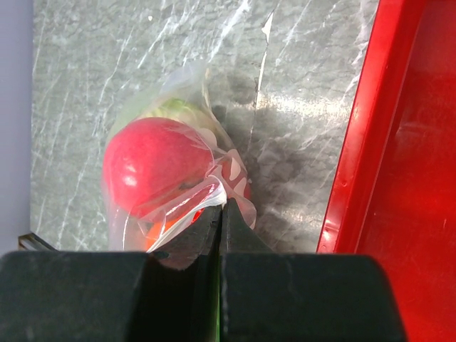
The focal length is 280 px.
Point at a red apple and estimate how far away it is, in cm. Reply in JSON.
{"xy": [157, 158], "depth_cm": 18.3}
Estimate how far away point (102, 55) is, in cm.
42.9
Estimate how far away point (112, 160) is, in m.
0.188
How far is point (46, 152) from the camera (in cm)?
54.6
